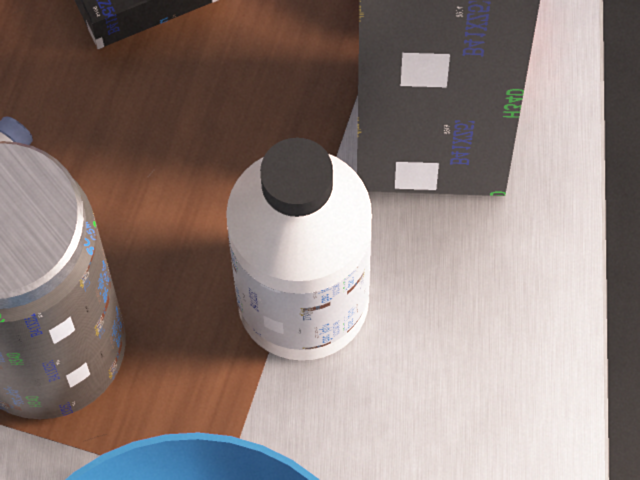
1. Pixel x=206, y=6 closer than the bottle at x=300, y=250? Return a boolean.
False
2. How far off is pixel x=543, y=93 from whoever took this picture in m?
1.022
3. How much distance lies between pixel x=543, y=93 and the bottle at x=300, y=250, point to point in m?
0.210
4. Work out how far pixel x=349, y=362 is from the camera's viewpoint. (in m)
0.968
